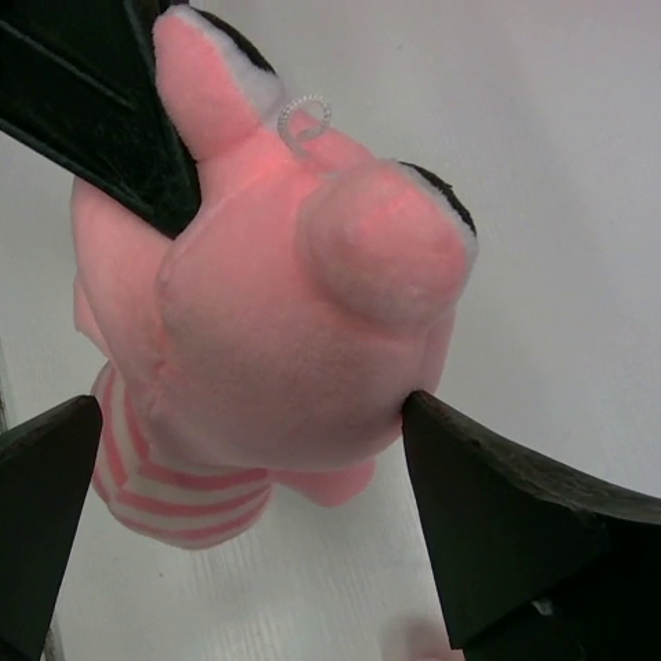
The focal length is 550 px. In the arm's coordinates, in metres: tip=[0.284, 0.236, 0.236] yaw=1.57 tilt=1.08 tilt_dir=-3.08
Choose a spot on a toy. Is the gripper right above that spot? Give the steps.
Toy: pixel (267, 338)
Going straight down, the gripper lands at: (249, 404)
Error right in the image ≈ 0.008 m
Error up in the image ≈ 0.014 m
Image right, in the arm's axes = (cos(yaw), sin(yaw)) = (cos(1.57), sin(1.57)) = (0.001, 1.000)
Image up, in the arm's axes = (-sin(yaw), cos(yaw)) = (-1.000, 0.001)
Move = error right · image right + error up · image up = 0.008 · (0.001, 1.000) + 0.014 · (-1.000, 0.001) = (-0.014, 0.008) m
New position = tip + move = (0.284, 0.236) + (-0.014, 0.008) = (0.270, 0.244) m
Distance to move = √((-0.014)² + 0.008²) = 0.016 m
Lined up (within 0.02 m)? 0.016 < 0.02, so yes
